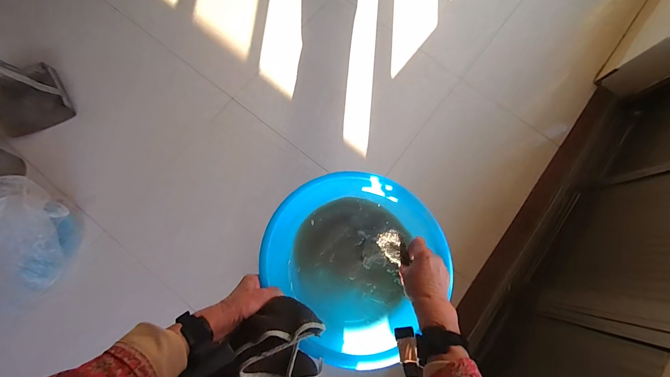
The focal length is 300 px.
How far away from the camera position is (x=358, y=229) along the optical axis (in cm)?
72.8

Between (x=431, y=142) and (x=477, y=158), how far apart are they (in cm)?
34.0

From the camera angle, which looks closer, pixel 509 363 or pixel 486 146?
pixel 509 363

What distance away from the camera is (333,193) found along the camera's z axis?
71.6 centimetres

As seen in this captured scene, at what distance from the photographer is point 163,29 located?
1593 millimetres

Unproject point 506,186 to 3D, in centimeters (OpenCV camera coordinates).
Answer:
(95.1, -1.0, 169.2)

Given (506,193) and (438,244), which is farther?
(506,193)

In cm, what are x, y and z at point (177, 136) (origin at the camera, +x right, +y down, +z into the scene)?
(-81.5, -26.6, 155.9)

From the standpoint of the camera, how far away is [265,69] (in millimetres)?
1560

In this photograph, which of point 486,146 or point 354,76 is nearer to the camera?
point 354,76

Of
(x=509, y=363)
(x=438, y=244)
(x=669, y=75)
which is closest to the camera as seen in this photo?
(x=438, y=244)

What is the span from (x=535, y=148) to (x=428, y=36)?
3.303 feet

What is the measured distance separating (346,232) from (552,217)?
1.152m

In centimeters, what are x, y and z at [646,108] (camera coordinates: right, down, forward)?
(144.9, -37.3, 142.0)

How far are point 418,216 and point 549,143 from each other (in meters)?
1.764

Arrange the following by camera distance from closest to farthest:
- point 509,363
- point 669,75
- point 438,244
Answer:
point 438,244 → point 509,363 → point 669,75

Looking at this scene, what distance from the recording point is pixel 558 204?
4.598ft

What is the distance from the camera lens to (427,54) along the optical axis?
5.247 ft

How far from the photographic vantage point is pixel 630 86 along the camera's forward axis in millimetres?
1452

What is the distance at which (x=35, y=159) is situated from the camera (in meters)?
1.461

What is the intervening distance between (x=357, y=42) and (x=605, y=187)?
1.342m

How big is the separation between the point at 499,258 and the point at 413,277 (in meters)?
1.039

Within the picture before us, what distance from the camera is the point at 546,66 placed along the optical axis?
2076 mm
